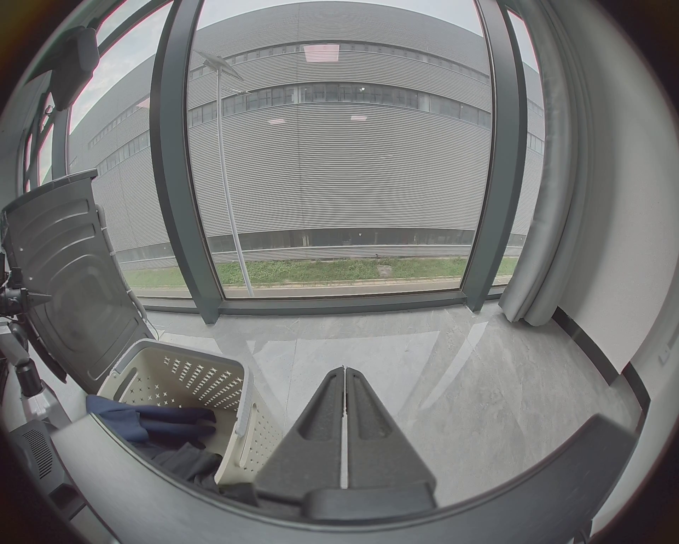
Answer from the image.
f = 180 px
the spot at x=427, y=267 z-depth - 94.9 centimetres
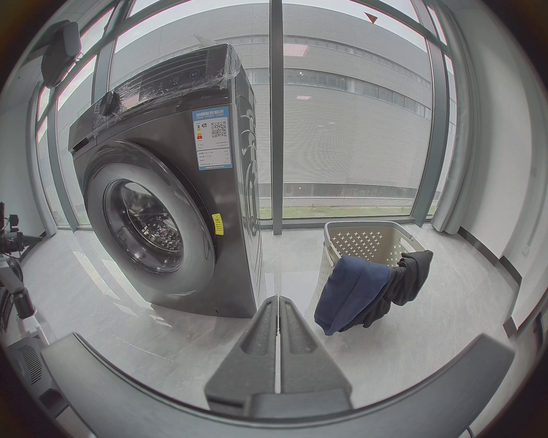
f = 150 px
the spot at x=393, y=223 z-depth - 56.1 centimetres
